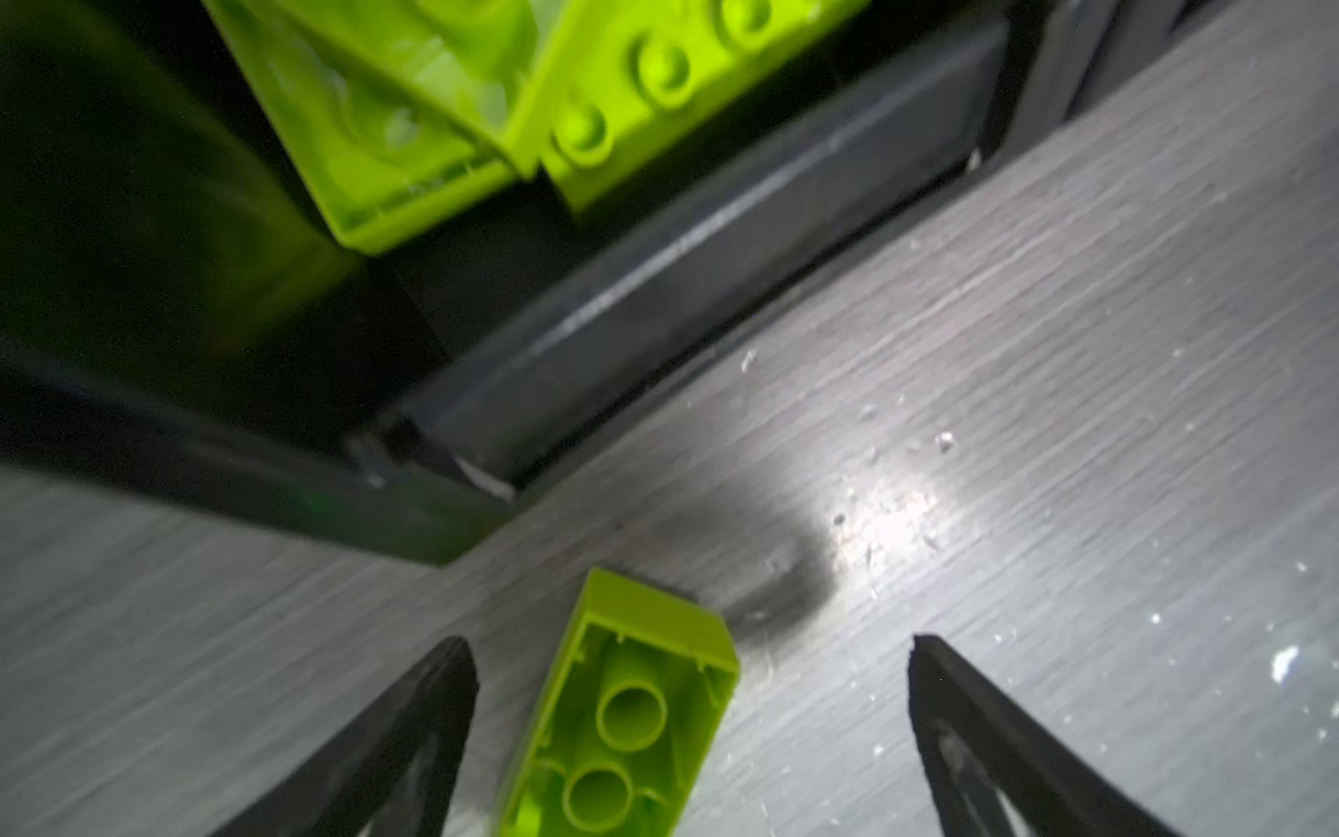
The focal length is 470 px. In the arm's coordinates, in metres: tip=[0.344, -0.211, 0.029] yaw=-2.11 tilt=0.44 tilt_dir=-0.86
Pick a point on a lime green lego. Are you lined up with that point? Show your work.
Lime green lego: pixel (644, 675)
Where the gripper would land: (682, 666)
Error right in the picture ≈ -0.008 m
Error up in the picture ≈ 0.003 m
Picture right, in the arm's axes = (cos(yaw), sin(yaw)) = (cos(-2.11), sin(-2.11)) = (-0.513, -0.858)
Picture up, in the arm's axes = (-sin(yaw), cos(yaw)) = (0.858, -0.513)
Move = error right · picture right + error up · picture up = -0.008 · (-0.513, -0.858) + 0.003 · (0.858, -0.513) = (0.007, 0.005) m
Goal = tip + move = (0.344, -0.211) + (0.007, 0.005) = (0.351, -0.206) m
Distance to move = √(0.007² + 0.005²) = 0.009 m
Lined up (within 0.02 m)? 0.009 < 0.02, so yes
